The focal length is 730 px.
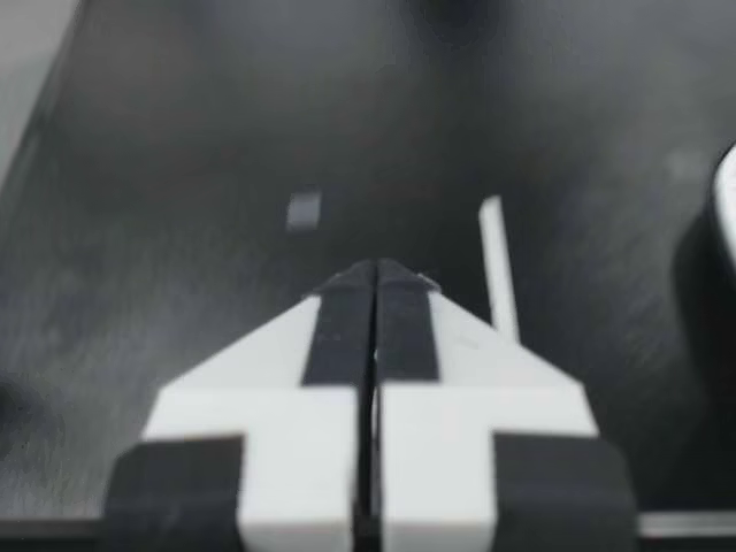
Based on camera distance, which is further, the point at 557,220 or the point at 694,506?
the point at 557,220

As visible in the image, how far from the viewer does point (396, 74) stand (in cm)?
48.0

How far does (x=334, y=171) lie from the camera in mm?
433

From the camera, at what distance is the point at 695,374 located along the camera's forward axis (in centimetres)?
31.9

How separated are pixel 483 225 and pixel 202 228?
159 mm

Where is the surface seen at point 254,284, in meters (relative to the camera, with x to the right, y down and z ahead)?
(-0.058, -0.001, 0.387)

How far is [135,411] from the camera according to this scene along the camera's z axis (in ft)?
1.159

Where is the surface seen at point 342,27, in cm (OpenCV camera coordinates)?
(-1.6, -18.6, 52.5)

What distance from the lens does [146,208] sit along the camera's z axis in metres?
0.440

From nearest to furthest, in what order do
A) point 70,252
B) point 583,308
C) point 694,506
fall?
point 694,506 < point 583,308 < point 70,252

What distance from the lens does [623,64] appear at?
44.7 centimetres

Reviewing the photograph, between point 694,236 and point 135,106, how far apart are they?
36.5 centimetres

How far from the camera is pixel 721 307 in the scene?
33.6 centimetres

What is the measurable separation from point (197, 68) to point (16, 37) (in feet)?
0.589

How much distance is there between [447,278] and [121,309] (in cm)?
17.5

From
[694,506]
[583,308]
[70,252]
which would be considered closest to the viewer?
[694,506]

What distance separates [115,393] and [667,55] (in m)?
0.372

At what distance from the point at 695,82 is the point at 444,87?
0.481ft

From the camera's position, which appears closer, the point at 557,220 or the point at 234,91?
the point at 557,220

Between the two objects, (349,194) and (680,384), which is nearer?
(680,384)

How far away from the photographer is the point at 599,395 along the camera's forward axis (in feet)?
1.052

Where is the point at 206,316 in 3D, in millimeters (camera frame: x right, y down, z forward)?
(-82, 16, 379)

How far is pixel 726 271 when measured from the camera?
0.322m
